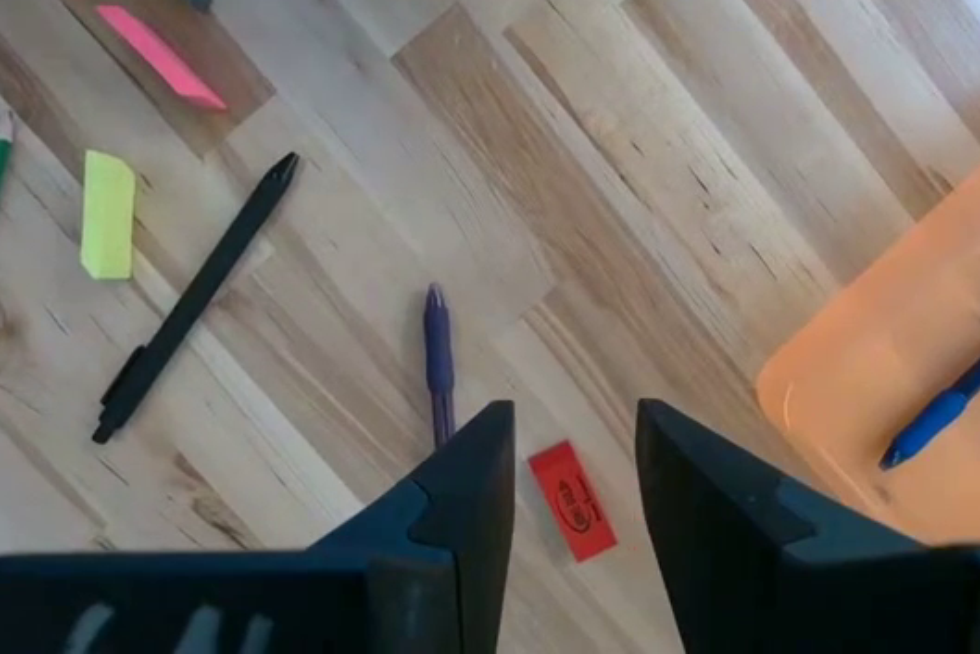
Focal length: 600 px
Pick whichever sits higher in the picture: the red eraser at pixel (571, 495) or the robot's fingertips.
the robot's fingertips
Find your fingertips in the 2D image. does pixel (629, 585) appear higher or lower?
lower
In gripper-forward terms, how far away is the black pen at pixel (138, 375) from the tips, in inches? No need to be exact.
~5 in
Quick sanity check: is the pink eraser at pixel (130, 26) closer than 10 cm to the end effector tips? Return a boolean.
false
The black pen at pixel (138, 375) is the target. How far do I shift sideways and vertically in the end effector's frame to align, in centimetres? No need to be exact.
left by 17 cm / down by 5 cm
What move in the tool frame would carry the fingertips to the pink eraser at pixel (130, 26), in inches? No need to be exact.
left by 6 in / up by 3 in / forward by 6 in
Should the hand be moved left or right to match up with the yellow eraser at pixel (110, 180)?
left
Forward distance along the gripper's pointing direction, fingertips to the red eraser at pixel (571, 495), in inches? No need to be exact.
~5 in
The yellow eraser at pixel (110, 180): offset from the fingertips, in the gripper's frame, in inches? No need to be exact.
left by 7 in / up by 1 in / forward by 6 in
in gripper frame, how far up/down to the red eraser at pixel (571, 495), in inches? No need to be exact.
down by 4 in
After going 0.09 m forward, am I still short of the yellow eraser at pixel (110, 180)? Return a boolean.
true
